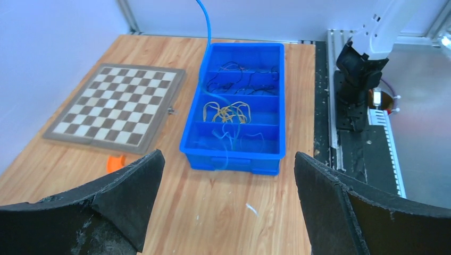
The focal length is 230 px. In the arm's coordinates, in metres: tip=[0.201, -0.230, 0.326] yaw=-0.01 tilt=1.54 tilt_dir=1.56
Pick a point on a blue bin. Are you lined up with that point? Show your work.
Blue bin: pixel (251, 143)
Spot straight below the gripper: (249, 248)
Error right in the picture ≈ 0.015 m
Error up in the picture ≈ 0.210 m
Picture right, in the arm's axes = (cos(yaw), sin(yaw)) = (cos(-0.01), sin(-0.01)) = (1.000, -0.010)
Picture up, in the arm's axes = (-sin(yaw), cos(yaw)) = (0.010, 1.000)
Move = error right × picture right + error up × picture up = 0.015 × (1.000, -0.010) + 0.210 × (0.010, 1.000) = (0.017, 0.210) m
Goal = tip + move = (0.201, -0.230) + (0.017, 0.210) = (0.218, -0.020) m
Length of the move = √(0.017² + 0.210²) = 0.211 m
Lined up (within 0.02 m)? 0.211 ≥ 0.02, so no
